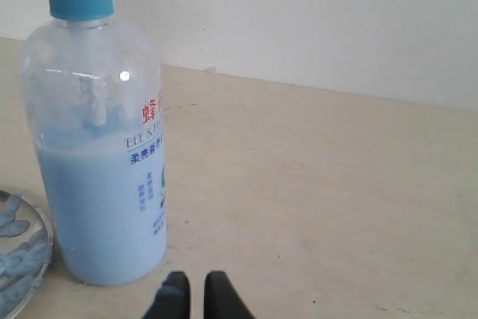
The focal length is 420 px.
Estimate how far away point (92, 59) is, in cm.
23.3
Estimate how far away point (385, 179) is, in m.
0.43
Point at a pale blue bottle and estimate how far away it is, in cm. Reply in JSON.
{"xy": [90, 69], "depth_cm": 23.2}
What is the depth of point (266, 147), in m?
0.48
